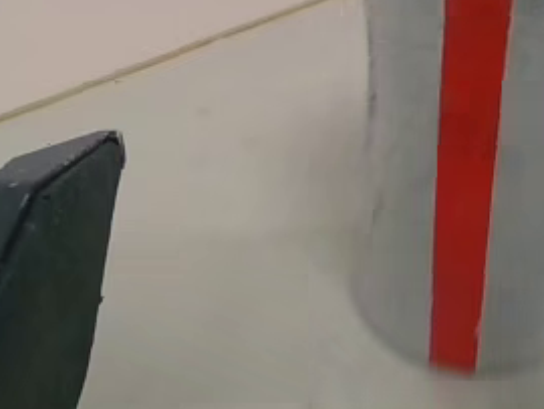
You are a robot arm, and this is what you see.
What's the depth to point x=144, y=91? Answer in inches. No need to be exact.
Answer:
11 in
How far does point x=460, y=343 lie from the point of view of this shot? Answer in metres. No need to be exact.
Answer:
0.17 m
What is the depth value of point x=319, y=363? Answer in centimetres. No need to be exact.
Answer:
18 cm
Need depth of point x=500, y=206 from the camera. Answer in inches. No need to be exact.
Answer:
6 in
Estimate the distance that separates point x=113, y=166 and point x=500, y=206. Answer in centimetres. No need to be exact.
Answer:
8 cm
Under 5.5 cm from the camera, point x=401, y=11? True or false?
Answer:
False
